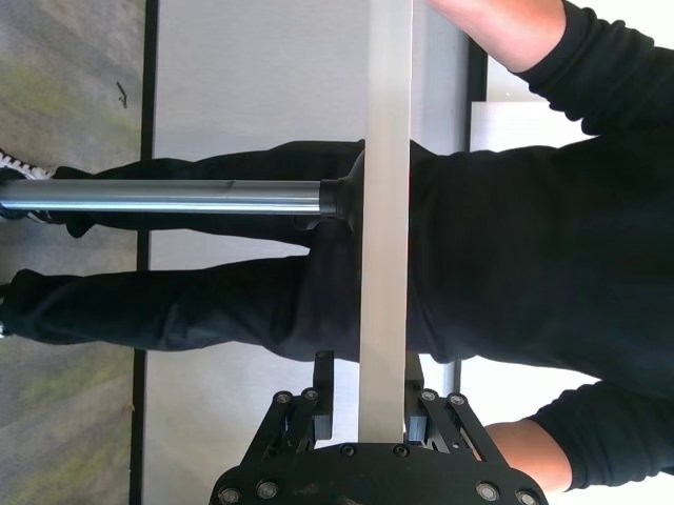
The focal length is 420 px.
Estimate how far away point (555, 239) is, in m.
0.484
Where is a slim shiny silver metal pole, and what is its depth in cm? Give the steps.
Position in the image: (200, 197)
Endpoints: (160, 181), (160, 212)
Apparent size = 212 - 181 = 31 px
True size ≈ 2.7 cm
Distance = focal length * true size / apparent size = 420 * 2.7 / 31 = 36.6 cm
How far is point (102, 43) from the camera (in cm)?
108.9
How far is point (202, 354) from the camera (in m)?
1.280
